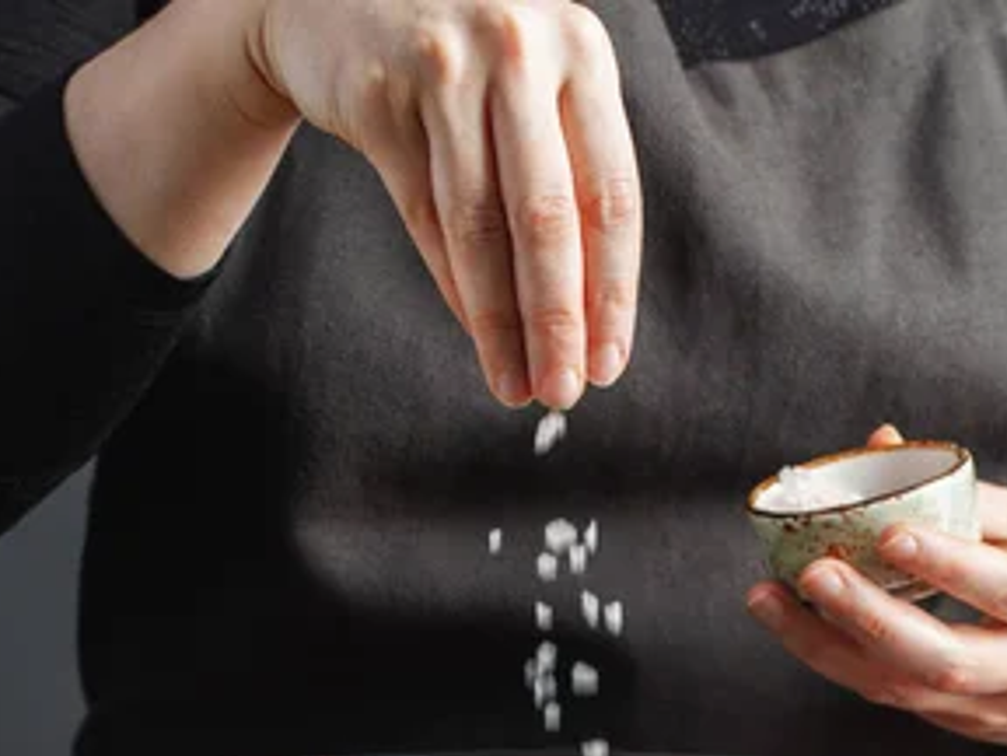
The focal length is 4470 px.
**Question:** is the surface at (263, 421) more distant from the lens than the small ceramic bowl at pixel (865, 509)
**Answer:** Yes.

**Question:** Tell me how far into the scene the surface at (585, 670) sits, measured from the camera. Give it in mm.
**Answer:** That's 1672 millimetres.

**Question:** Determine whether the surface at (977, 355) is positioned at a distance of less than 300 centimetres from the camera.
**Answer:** Yes.

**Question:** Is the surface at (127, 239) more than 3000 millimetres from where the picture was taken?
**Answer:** No.

